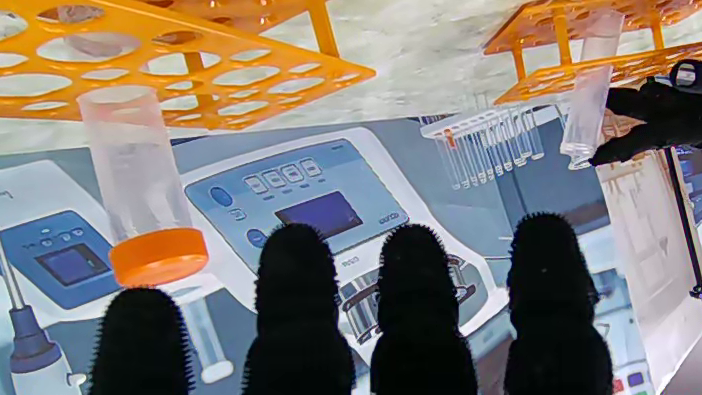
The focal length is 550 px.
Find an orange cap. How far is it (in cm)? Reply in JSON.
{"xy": [163, 255], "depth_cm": 20.6}
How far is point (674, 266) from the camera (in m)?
1.724
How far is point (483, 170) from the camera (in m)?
1.178
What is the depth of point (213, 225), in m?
0.685
